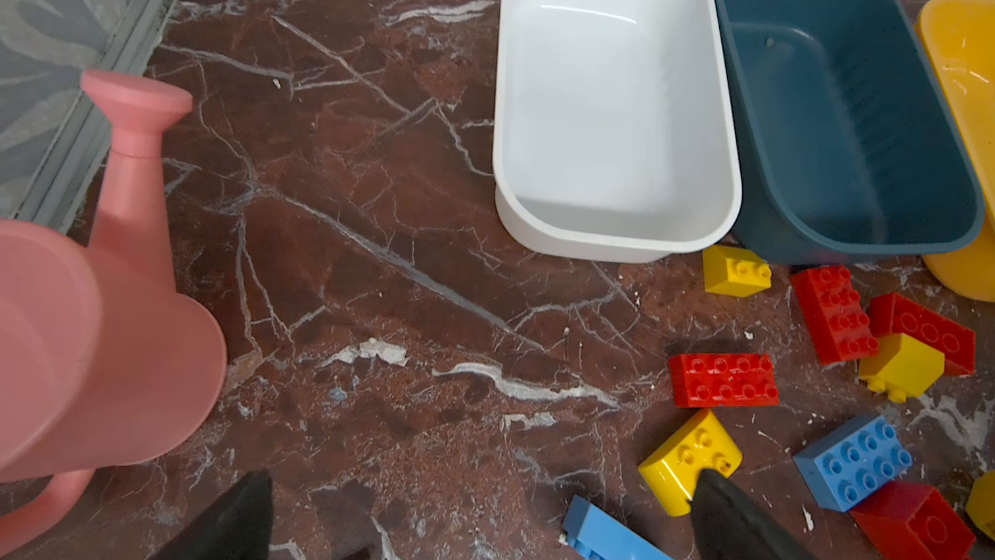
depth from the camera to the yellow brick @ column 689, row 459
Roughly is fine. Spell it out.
two hundred seventy-seven millimetres
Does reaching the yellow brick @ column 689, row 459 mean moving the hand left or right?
right
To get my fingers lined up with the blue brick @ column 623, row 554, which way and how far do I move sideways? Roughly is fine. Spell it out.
right by eighty-one millimetres
